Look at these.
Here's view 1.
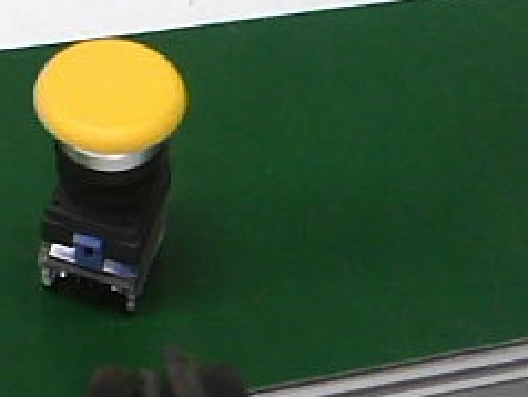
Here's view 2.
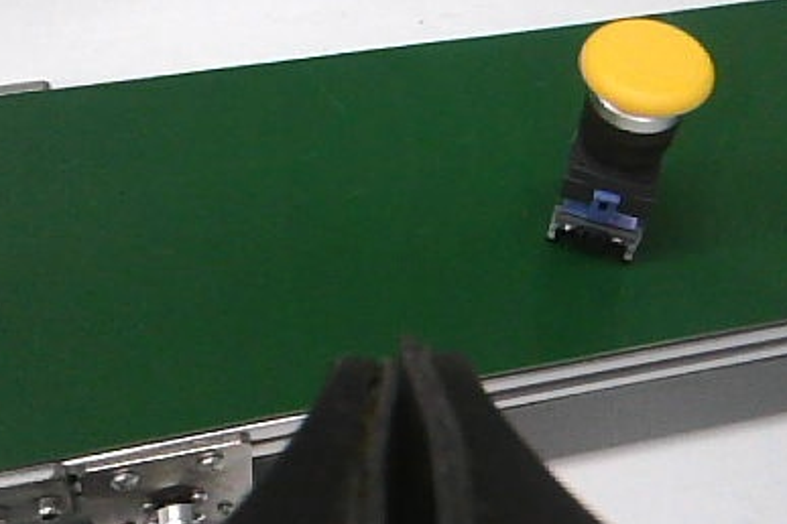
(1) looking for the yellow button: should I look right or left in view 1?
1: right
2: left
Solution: 2
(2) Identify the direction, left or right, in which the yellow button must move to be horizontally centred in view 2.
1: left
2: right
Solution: 1
